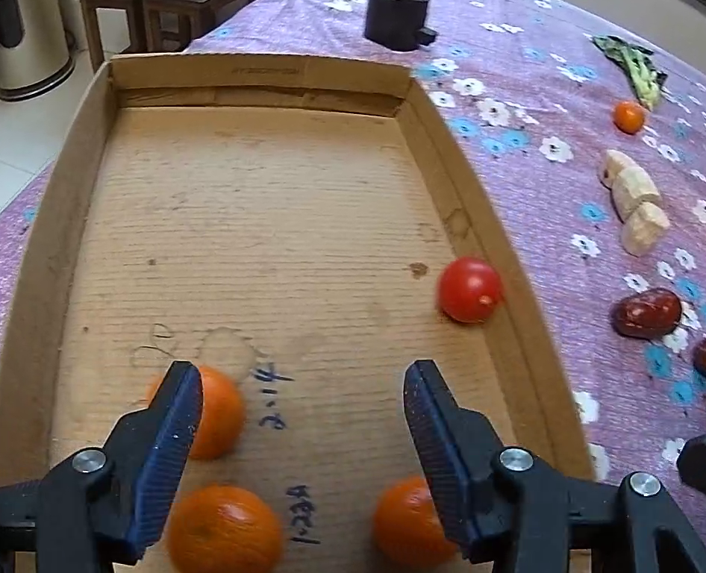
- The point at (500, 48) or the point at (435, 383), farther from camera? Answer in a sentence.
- The farther one is the point at (500, 48).
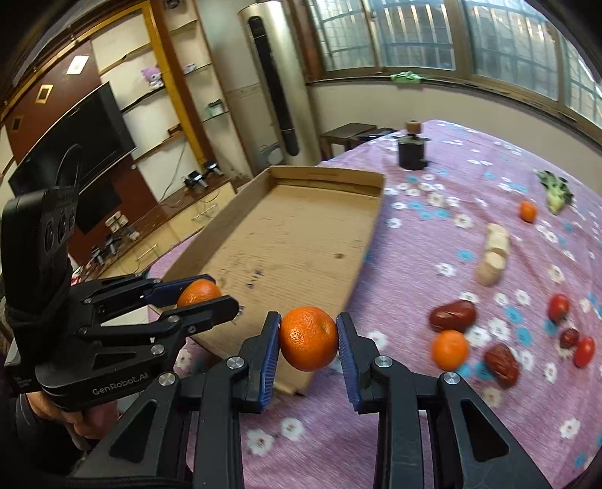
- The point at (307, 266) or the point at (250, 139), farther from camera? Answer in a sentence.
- The farther one is the point at (250, 139).
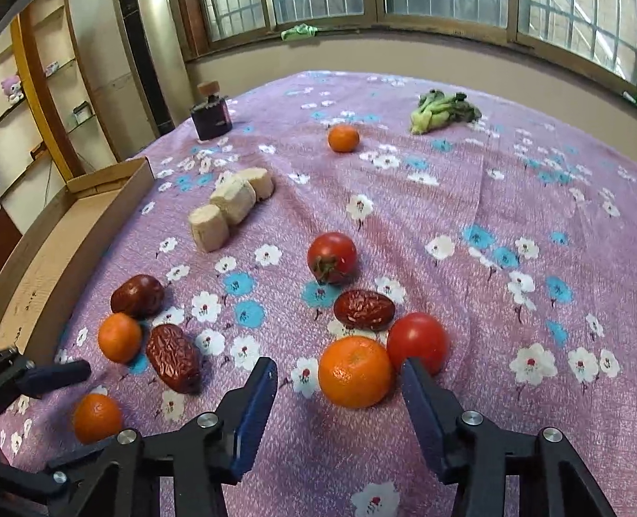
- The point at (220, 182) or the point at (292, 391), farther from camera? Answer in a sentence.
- The farther one is the point at (220, 182).
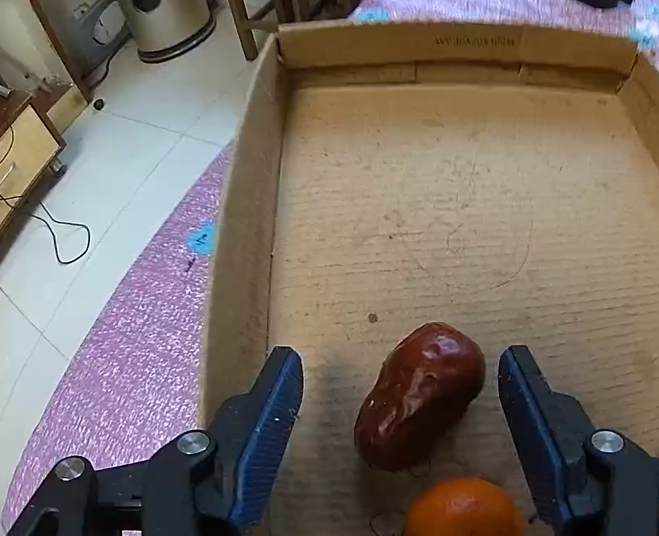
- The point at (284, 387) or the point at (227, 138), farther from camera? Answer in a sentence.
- The farther one is the point at (227, 138).
